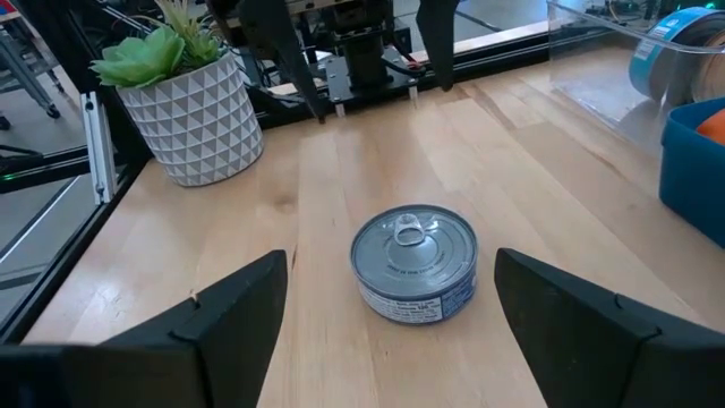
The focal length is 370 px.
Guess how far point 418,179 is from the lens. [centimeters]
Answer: 36.6 cm
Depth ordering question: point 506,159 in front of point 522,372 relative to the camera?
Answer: No
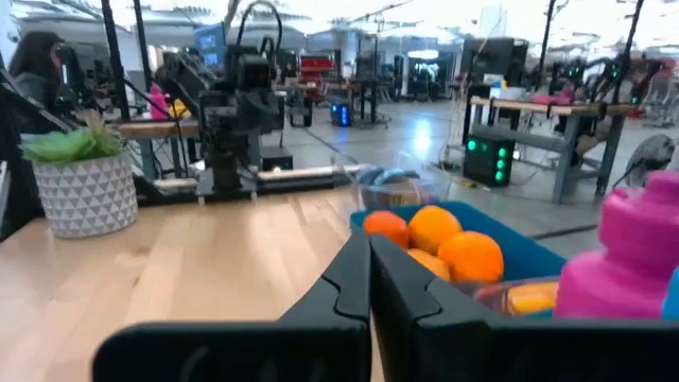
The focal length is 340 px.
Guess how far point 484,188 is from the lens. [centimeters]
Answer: 339.3 cm
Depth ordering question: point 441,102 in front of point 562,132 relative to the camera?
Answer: No
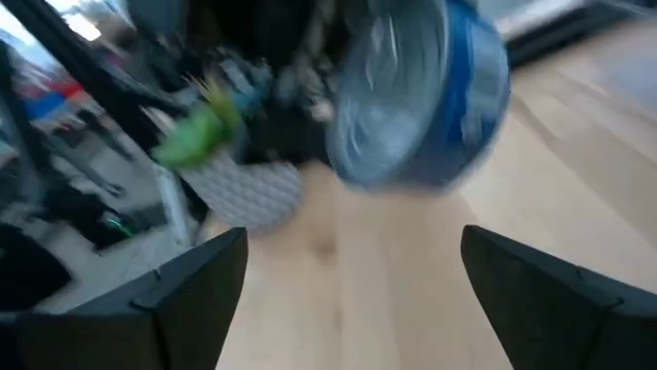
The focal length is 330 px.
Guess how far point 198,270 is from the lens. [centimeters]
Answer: 7.4 cm
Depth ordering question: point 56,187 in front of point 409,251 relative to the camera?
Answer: No
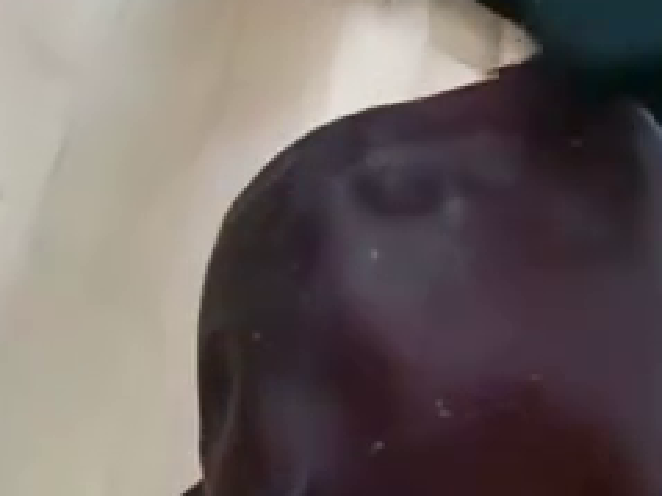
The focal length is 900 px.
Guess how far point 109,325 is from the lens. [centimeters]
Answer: 29.6 cm
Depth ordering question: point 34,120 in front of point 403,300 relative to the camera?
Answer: No
